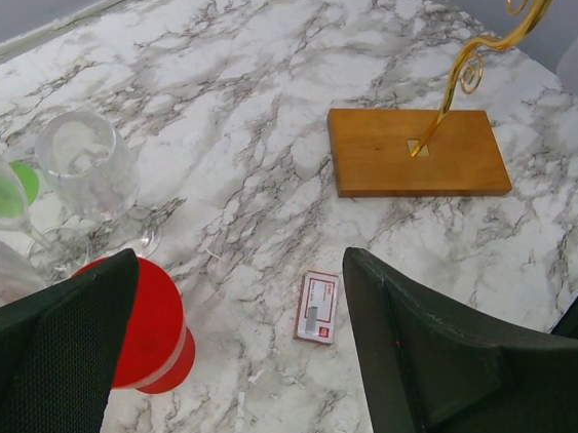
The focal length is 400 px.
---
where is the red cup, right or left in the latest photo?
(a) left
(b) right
a
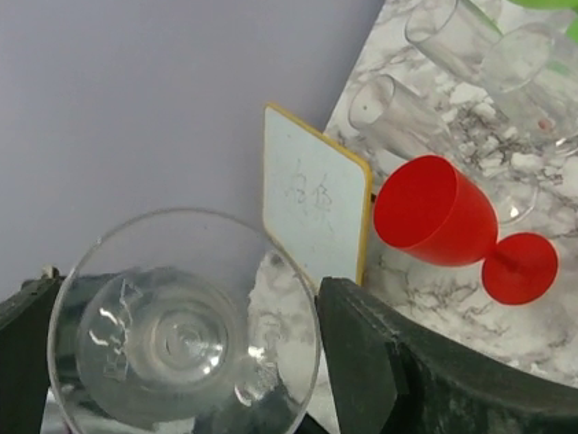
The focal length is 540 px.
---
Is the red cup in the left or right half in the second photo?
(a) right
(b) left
a
